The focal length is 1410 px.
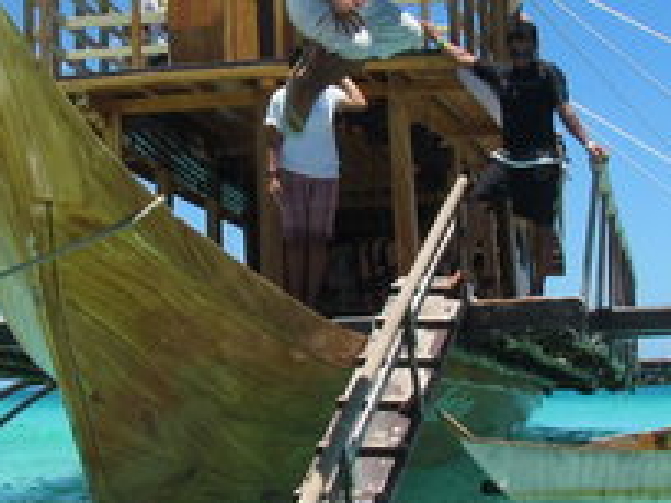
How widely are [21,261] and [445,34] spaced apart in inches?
151

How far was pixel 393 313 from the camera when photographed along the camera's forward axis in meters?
6.68

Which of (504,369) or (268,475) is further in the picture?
(504,369)

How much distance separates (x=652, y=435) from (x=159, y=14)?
4745 mm

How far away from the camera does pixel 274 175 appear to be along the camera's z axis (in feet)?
24.7

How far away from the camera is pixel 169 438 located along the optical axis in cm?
695

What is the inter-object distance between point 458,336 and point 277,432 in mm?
1257

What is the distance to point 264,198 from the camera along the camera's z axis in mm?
9583

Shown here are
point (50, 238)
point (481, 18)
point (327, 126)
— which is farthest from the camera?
point (481, 18)

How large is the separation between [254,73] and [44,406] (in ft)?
166

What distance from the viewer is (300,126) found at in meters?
7.42

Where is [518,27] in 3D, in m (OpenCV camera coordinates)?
(1.05, -1.29, 8.14)

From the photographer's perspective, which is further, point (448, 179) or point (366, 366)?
point (448, 179)

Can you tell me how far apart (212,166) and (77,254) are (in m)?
6.01

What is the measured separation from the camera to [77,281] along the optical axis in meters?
6.17

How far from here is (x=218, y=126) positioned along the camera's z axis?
11257 mm

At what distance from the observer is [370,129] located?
36.2 ft

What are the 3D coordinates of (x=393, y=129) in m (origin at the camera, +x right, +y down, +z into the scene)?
(0.37, -0.80, 9.21)

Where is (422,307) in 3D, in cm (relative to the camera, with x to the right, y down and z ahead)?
(47, 30, 770)

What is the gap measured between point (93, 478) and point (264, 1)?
369 centimetres

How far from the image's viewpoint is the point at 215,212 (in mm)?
12209

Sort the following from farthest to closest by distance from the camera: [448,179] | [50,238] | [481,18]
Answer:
[448,179] > [481,18] > [50,238]

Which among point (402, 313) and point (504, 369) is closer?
point (402, 313)
